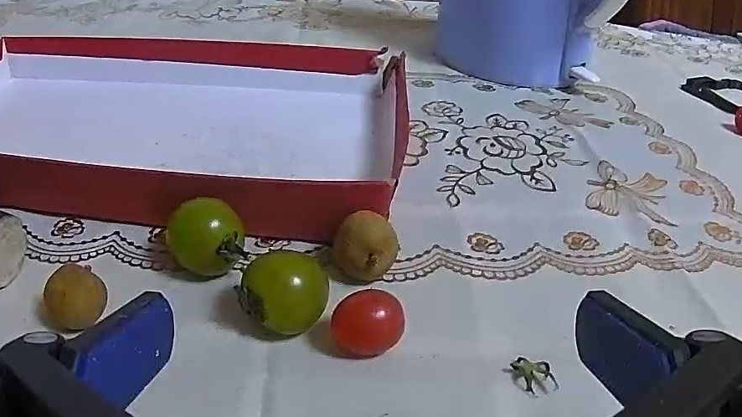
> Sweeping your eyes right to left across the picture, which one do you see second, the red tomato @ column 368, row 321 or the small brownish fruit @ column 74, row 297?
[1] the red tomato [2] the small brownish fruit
[2]
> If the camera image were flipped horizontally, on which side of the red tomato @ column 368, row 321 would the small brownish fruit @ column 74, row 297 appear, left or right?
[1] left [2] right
[2]
